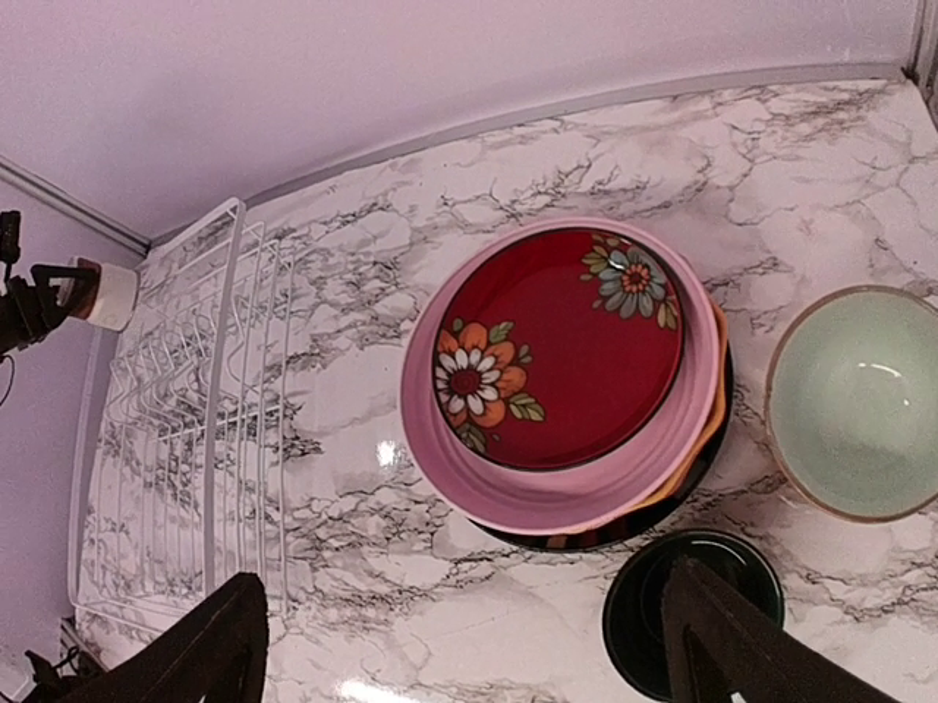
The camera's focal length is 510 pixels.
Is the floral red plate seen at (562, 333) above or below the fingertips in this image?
Above.
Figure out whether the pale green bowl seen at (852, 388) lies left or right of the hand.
Right.
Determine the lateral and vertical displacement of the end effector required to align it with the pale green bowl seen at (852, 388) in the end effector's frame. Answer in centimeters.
Right: 21.4 centimeters / down: 2.9 centimeters.
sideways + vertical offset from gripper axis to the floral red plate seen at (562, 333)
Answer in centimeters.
Right: 6.2 centimeters / down: 4.0 centimeters.
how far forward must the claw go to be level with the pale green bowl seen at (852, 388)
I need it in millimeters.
Around 123 millimeters.
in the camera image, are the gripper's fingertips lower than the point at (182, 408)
Yes.
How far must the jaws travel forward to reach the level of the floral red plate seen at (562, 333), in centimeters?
Around 21.5 centimeters.
